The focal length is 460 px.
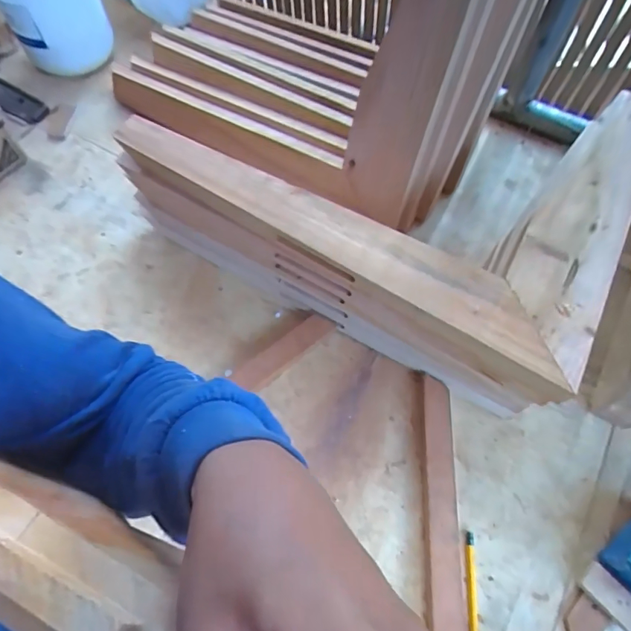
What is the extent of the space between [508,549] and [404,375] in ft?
0.732

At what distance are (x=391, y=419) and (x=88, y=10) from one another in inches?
29.27

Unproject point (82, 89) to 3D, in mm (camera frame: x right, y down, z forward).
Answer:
(-386, -375, 767)

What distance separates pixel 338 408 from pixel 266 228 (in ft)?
0.779

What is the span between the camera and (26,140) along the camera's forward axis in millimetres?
720

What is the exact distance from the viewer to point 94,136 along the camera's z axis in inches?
28.39

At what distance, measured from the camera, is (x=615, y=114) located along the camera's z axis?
59.4 centimetres

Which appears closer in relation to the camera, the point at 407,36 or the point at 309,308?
the point at 407,36

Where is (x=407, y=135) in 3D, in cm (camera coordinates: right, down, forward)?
(11.5, -22.5, 58.0)

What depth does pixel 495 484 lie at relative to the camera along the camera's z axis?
21.25 inches

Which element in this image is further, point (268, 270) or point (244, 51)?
point (244, 51)

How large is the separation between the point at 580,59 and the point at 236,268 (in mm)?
637

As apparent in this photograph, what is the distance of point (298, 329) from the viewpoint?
60.3 centimetres

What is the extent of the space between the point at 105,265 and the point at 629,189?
0.663 metres

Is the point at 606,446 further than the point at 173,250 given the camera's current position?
No

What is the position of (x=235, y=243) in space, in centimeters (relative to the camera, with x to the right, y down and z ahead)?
(-9.8, -8.8, 56.6)

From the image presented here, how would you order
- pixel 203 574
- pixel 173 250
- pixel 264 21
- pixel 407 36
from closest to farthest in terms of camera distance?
1. pixel 203 574
2. pixel 407 36
3. pixel 173 250
4. pixel 264 21

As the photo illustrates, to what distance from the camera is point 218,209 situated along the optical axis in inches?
20.53

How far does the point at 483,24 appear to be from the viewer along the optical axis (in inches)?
19.87

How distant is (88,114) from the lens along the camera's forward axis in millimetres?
736

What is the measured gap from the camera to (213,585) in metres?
0.137

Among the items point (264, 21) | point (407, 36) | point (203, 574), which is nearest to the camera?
point (203, 574)

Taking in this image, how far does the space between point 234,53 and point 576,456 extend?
755mm
